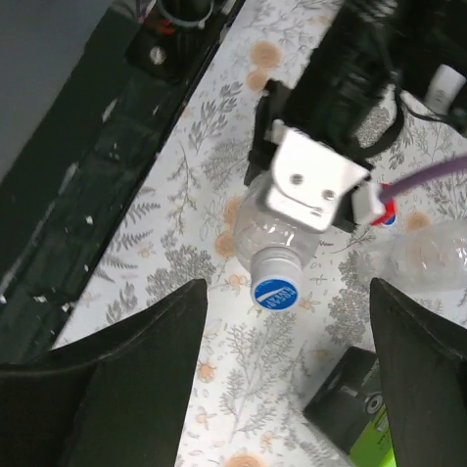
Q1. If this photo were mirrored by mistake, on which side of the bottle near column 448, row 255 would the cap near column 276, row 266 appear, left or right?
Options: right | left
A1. right

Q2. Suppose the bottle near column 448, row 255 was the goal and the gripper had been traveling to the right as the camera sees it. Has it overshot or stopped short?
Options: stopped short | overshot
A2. stopped short

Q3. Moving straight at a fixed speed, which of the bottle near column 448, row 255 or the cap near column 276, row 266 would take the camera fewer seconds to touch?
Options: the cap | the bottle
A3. the cap

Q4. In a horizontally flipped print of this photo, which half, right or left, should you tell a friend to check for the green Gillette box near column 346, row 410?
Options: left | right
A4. left

